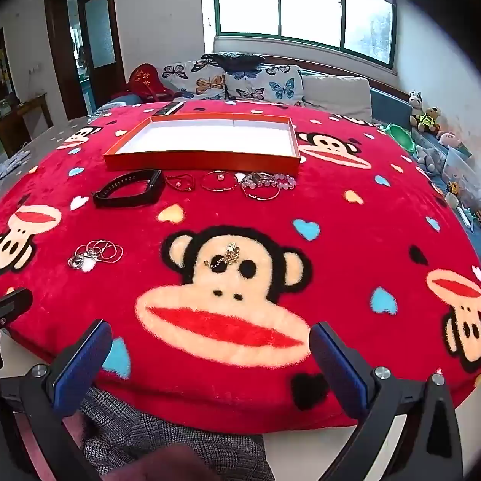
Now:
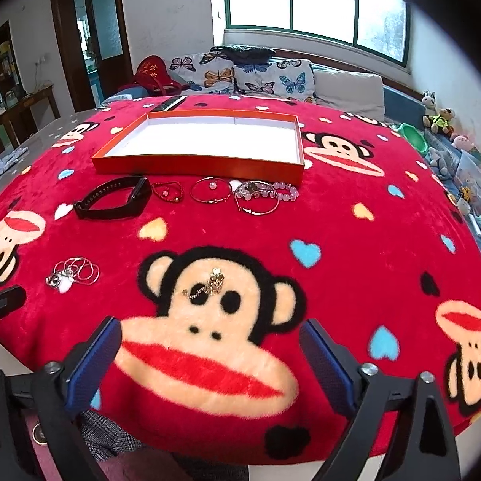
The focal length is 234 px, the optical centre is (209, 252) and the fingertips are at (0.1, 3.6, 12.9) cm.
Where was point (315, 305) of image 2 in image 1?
[319, 270]
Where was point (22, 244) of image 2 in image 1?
[38, 234]
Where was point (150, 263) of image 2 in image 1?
[171, 241]
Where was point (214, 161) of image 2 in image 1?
[220, 157]
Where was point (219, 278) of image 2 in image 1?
[235, 250]
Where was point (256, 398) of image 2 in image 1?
[279, 348]
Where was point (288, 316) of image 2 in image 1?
[298, 279]
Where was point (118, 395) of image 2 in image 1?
[148, 359]
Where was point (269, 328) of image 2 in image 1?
[283, 289]
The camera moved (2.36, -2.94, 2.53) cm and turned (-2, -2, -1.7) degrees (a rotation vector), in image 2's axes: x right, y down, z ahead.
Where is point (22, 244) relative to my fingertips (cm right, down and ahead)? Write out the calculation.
In image 1: (38, 234)
Lens distortion: too large to triangulate
Depth by eye ≈ 23.3 cm
Right of the camera ≈ -24.2 cm
Down from the camera ≈ -1.0 cm
From the fingertips = (right, down, depth) - fingertips = (-24.2, -1.0, 23.3) - (0.1, 3.6, 12.9) = (-24.3, -4.6, 10.4) cm
Between the fingers? no
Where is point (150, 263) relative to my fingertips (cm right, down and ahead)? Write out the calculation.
In image 1: (171, 241)
Lens distortion: small
Corrected for the turn = (171, 241) rotated by (2, 2, 1.7) degrees = (180, 232)
Parallax in y = 232 - 263 = -31 px
Pixels from centre = 232 - 252 = -20 px
Depth = (focal length · move down - pixels from centre · move ahead) / parallax = (234 · (-2.94) - (-20) · 2.53) / (-31) = (-687.96 - (-50.6)) / (-31) = -637.36 / (-31) = 20.6 cm
Right of the camera = (x - centre x) · depth / focal length = (150 - 209) · 20.6 / 234 = -5.2 cm
Down from the camera = (y - centre y) · depth / focal length = (263 - 252) · 20.6 / 234 = 1.0 cm
From the fingertips = (right, down, depth) - fingertips = (-5.2, 1.0, 20.6) - (0.1, 3.6, 12.9) = (-5.3, -2.6, 7.7) cm
Between the fingers? no
